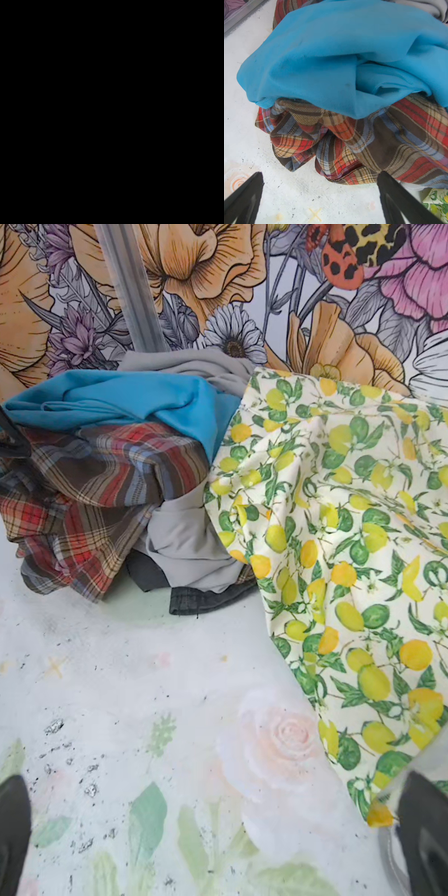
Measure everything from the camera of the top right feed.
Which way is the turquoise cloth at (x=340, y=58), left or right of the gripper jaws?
Confirmed: right.
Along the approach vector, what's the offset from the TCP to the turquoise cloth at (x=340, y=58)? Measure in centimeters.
The turquoise cloth at (x=340, y=58): 3.1 cm.
